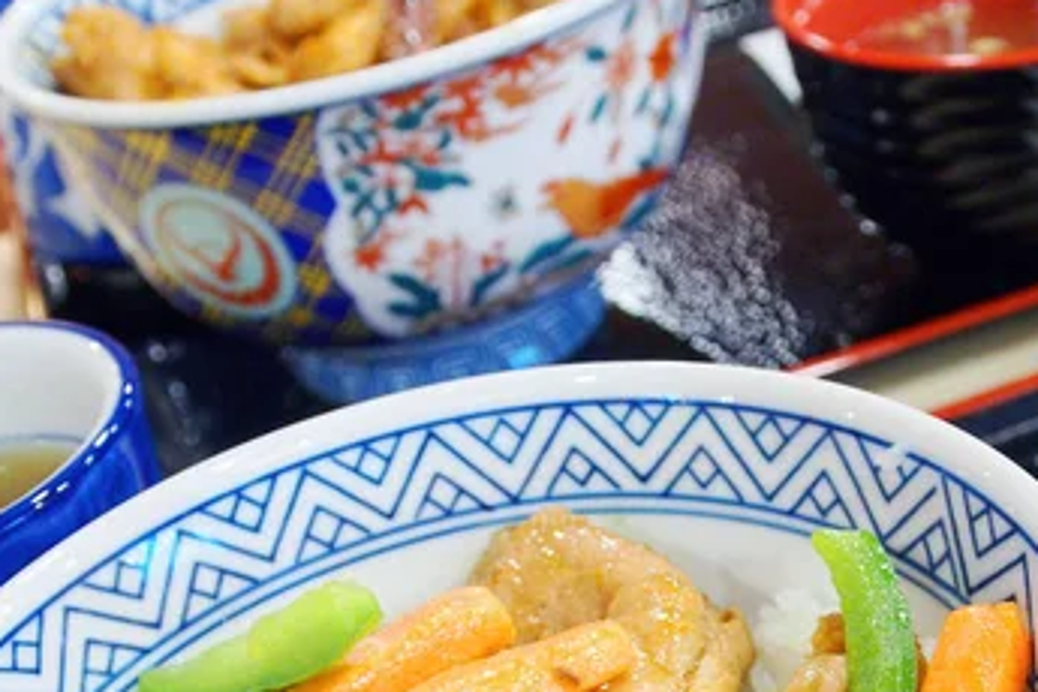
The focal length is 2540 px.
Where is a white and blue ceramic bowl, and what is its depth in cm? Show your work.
Location: (395, 142)
Edge pixels: (94, 203), (690, 10)
Size in pixels = sqrt((690 - 94)**2 + (203 - 10)**2) = 626 px
Actual size ~ 10.9 cm
Distance = focal length * actual size / size in pixels = 2540 * 10.9 / 626 = 44.2 cm
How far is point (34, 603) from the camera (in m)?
0.337
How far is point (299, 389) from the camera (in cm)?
49.3
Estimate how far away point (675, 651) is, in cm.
34.0
